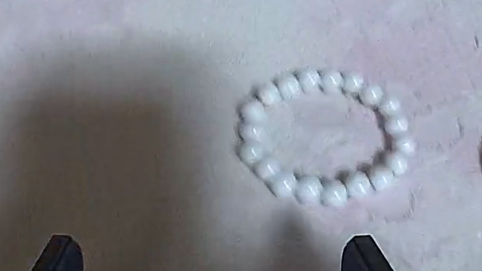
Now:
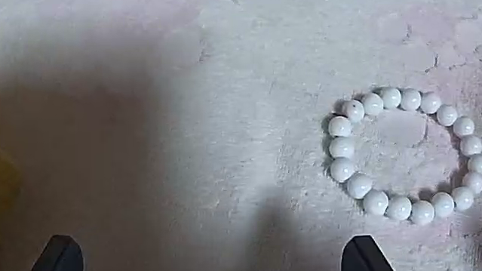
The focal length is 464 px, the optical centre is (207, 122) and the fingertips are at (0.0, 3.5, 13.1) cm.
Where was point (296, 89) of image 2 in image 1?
[211, 75]
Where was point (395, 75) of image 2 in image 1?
[317, 56]
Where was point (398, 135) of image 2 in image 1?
[314, 116]
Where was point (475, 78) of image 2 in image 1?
[410, 55]
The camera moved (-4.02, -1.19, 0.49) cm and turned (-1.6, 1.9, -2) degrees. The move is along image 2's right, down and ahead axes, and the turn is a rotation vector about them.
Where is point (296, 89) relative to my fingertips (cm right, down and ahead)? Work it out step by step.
Same point in image 1: (211, 75)
Lens distortion: small
With the camera's turn undone = (211, 75) rotated by (1.6, -1.9, 2) degrees = (197, 62)
Parallax in x = 197 - 296 = -99 px
Pixels from centre = 197 - 207 = -10 px
Depth = (focal length * move right - pixels from centre * move ahead) / parallax = (464 * (-4.02) - (-10) * 0.49) / (-99) = (-1865.28 - (-4.9)) / (-99) = -1860.38 / (-99) = 18.8 cm
Right of the camera = (x - centre x) * depth / focal length = (296 - 207) * 18.8 / 464 = 3.6 cm
Down from the camera = (y - centre y) * depth / focal length = (89 - 122) * 18.8 / 464 = -1.3 cm
Offset = (right, down, depth) - fingertips = (3.6, -1.3, 18.8) - (0.0, 3.5, 13.1) = (3.6, -4.8, 5.7) cm
Would closing now pinch that exact spot? no
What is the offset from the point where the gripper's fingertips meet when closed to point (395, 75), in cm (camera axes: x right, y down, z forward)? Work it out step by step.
Same point in image 1: (317, 56)
Lens distortion: too large to triangulate
Estimated depth ~ 19.2 cm
Right of the camera ~ 8.3 cm
Down from the camera ~ -2.1 cm
Offset = (right, down, depth) - fingertips = (8.3, -2.1, 19.2) - (0.0, 3.5, 13.1) = (8.3, -5.6, 6.1) cm
Would closing now pinch that exact spot? no
